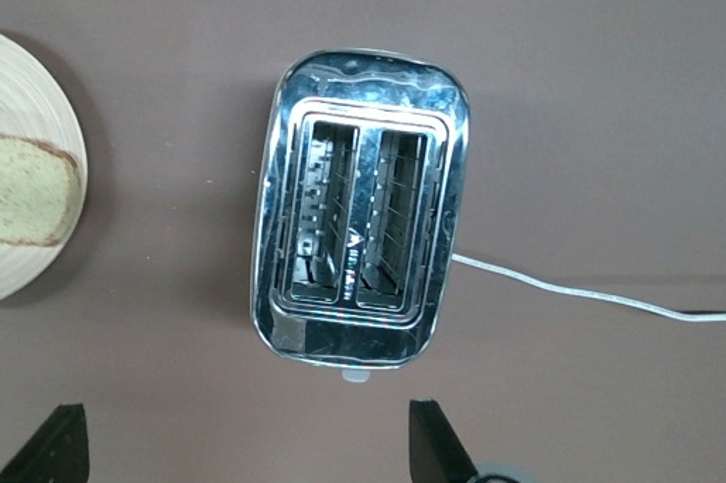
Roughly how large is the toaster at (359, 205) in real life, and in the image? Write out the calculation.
True size: about 24.6 cm
Opposite edges: (343, 366), (375, 52)
Size in pixels = sqrt((375 - 343)^2 + (366 - 52)^2) = 316 px
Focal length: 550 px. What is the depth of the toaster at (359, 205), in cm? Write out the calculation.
Depth = focal length * true size / size in pixels = 550 * 24.6 / 316 = 42.8 cm
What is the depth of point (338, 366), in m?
0.440
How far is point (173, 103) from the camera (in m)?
0.586
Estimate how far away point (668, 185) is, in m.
0.596
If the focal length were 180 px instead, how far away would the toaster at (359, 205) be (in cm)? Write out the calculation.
Depth = focal length * true size / size in pixels = 180 * 24.6 / 316 = 14.0 cm
